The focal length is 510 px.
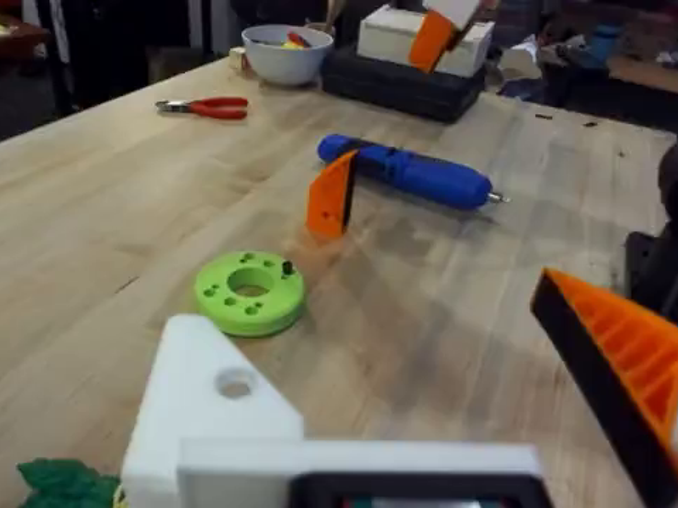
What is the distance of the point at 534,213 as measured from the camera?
0.599 meters

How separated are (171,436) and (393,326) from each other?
1.034 feet

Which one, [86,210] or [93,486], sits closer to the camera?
[93,486]

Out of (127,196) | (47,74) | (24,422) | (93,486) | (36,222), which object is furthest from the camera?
(47,74)

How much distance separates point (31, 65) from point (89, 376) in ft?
13.266

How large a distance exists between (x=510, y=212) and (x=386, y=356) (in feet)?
0.930

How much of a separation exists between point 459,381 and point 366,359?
2.70 inches

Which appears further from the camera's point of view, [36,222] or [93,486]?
[36,222]

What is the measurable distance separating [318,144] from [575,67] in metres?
1.168

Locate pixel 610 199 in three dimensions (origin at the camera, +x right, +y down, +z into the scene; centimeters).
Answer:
(32.5, -6.5, 64.6)

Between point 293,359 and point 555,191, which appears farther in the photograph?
point 555,191

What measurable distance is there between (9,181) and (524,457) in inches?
23.42

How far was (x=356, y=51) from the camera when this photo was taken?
858mm

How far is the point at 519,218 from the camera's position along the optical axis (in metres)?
0.586

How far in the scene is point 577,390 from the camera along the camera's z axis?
388mm

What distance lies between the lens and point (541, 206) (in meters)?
0.613

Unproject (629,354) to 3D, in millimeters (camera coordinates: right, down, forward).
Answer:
(91, 32, 170)

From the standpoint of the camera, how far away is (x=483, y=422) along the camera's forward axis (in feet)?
1.160

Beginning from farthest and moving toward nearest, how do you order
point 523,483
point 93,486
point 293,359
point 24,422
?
point 293,359 > point 24,422 > point 93,486 > point 523,483

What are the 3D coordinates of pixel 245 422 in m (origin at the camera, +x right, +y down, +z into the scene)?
(-0.022, 0.040, 0.120)

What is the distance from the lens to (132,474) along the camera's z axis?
109mm

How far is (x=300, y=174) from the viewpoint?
0.616 meters

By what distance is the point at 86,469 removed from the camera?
0.271 m
